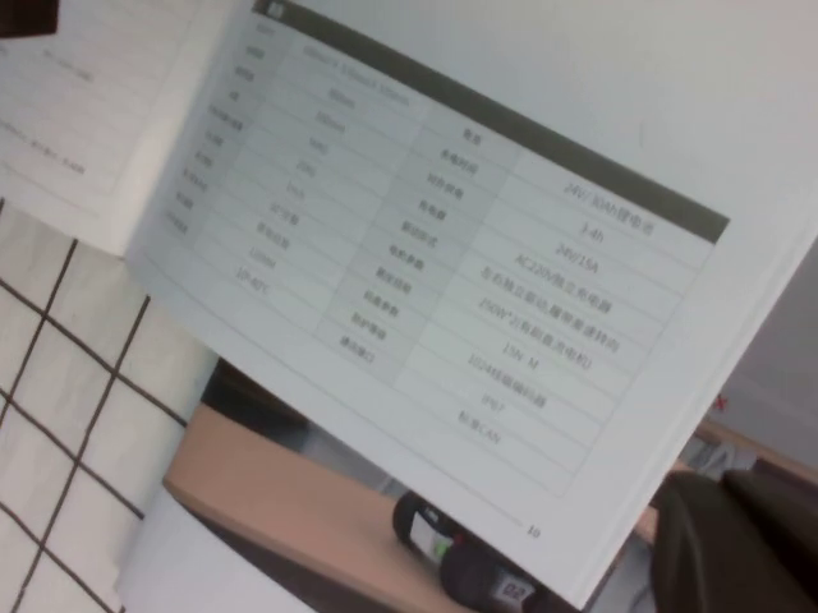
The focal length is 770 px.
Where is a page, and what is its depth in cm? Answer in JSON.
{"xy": [509, 313], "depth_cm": 23.5}
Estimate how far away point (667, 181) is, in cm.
22.2
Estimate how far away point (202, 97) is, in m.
0.286
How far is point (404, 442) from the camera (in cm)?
23.7
